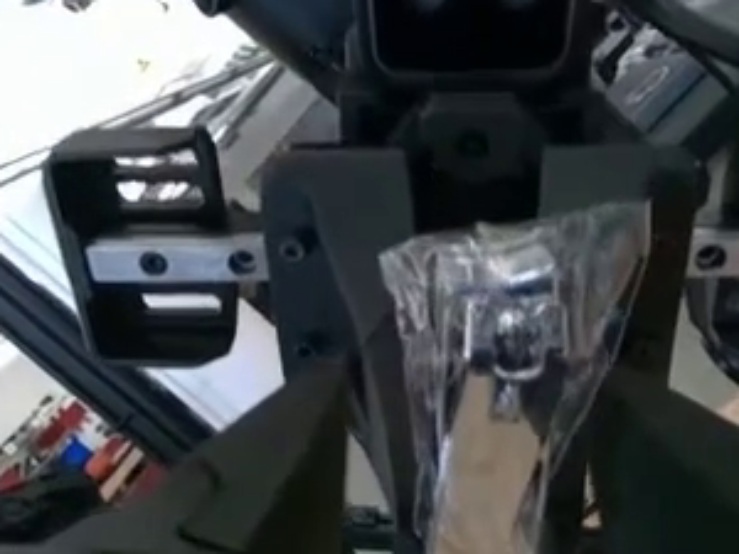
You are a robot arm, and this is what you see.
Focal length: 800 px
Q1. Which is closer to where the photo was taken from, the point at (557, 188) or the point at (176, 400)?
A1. point at (557, 188)

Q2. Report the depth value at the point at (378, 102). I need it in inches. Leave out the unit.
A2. 7

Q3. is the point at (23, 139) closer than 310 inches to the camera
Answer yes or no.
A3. Yes

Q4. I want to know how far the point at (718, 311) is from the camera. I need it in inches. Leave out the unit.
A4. 7

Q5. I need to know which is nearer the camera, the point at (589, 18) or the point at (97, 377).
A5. point at (589, 18)

